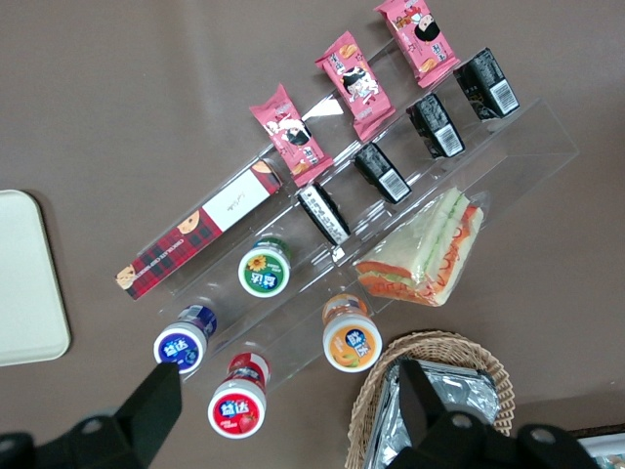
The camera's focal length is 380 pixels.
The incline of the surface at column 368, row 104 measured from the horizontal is 3°.
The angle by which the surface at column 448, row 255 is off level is 48°.
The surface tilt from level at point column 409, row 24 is 3°.
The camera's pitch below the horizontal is 81°.
